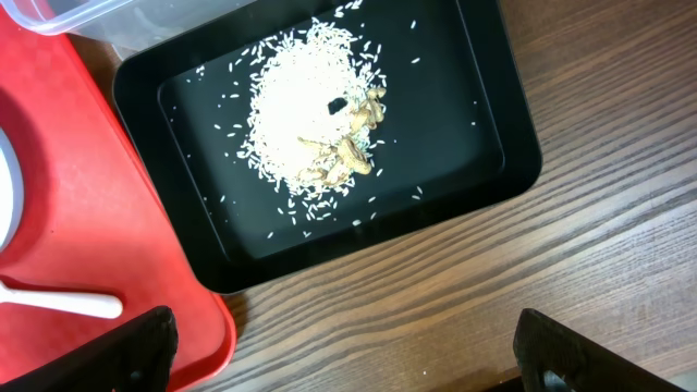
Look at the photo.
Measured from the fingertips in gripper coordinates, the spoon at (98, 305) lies 22.1 cm to the left, 14.8 cm down and 17.0 cm forward.
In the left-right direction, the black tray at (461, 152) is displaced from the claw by 9.1 cm to the right.
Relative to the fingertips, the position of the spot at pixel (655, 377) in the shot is lower.
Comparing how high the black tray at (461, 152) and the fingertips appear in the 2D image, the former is higher.
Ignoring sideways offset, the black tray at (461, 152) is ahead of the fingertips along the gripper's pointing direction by 19.9 cm.
